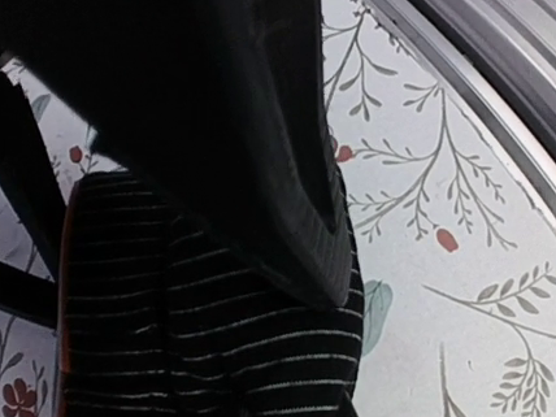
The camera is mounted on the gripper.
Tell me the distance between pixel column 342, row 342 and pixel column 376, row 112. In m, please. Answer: 0.097 metres
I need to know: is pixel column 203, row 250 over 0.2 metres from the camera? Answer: nope
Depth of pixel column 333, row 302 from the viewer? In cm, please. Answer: 8.4 centimetres
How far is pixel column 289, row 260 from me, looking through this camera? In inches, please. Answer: 2.6 inches
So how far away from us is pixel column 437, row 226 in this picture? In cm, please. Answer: 13.6 centimetres
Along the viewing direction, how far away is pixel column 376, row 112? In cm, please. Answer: 15.7 centimetres
